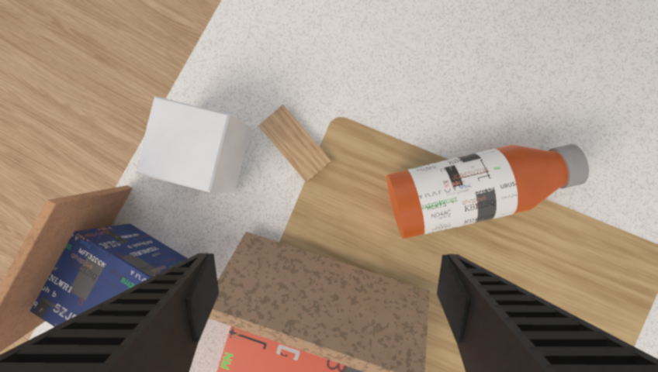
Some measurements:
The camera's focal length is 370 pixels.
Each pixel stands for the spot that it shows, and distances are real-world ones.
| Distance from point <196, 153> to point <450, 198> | 175 mm |
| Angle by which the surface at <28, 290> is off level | 79° |
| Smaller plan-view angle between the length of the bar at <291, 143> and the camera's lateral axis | 50° |
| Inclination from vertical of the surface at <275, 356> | 90° |
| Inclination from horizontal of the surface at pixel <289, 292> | 49° |
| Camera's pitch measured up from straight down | 4° |
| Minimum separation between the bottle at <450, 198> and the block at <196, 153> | 116 mm |
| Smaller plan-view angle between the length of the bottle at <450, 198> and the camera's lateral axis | 13° |
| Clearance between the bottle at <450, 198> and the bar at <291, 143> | 47 mm |
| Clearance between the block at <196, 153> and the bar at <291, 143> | 7 mm |
